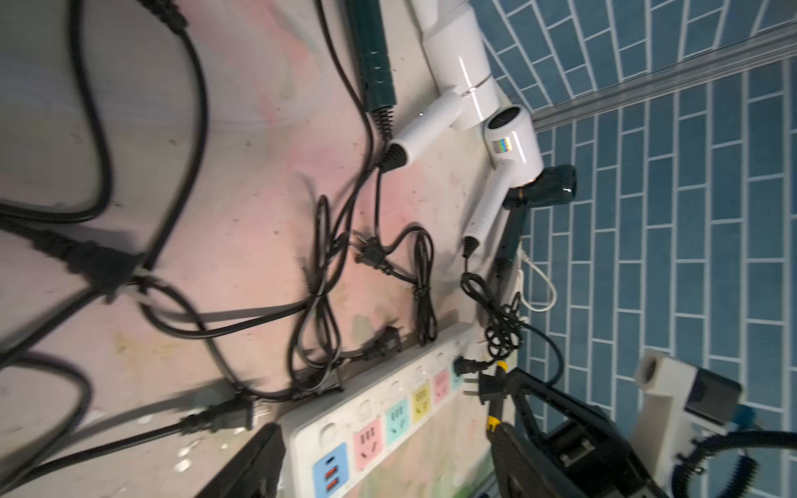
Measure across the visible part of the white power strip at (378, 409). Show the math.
Physical size ~ 8.4 cm
Edges: (360, 375), (398, 446)
Size in the image = sqrt((398 - 360)**2 + (446 - 375)**2) = 81 px
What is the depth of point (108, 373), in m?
0.154
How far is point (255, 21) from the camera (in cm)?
20.7
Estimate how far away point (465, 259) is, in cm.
43.1
